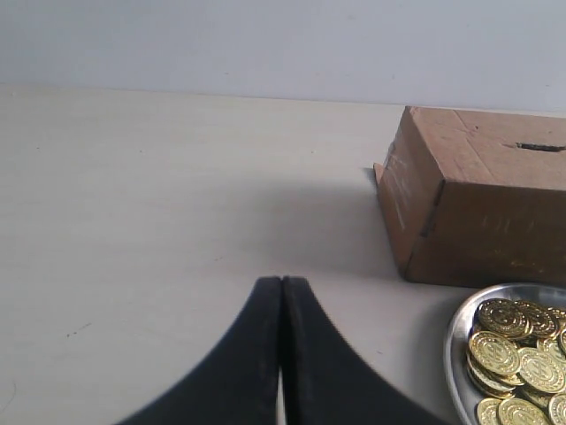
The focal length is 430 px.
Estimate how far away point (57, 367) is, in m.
0.287
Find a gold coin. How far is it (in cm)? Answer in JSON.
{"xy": [541, 371], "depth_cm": 30.1}
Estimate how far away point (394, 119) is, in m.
0.651
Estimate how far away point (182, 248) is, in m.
0.387
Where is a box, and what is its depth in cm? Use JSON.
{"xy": [472, 190], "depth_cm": 31.6}
